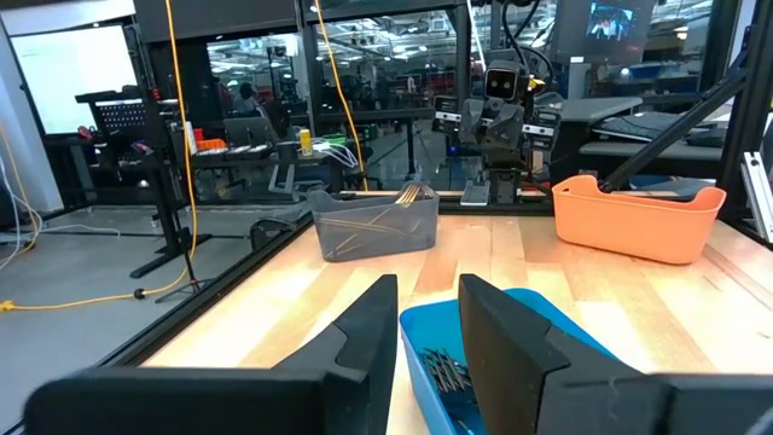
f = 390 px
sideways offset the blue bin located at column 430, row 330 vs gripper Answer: 0.024 m right
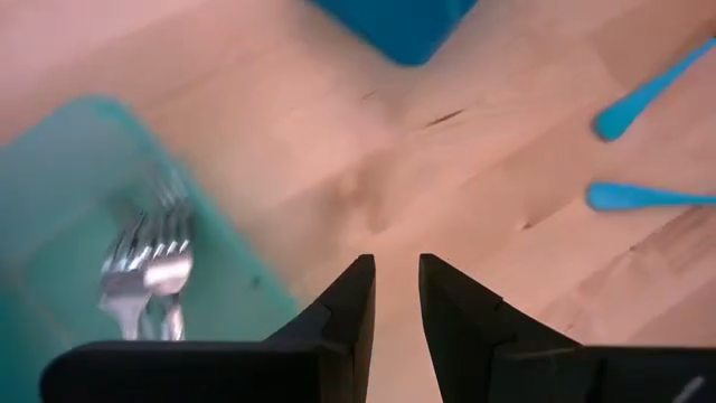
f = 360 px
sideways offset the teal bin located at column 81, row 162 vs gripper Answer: 0.180 m left
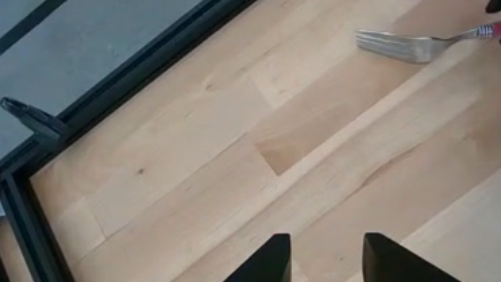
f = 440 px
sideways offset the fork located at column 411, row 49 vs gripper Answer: 0.088 m right
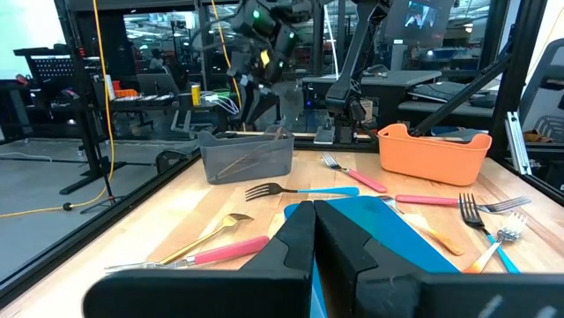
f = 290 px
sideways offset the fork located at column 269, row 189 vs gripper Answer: 0.040 m left
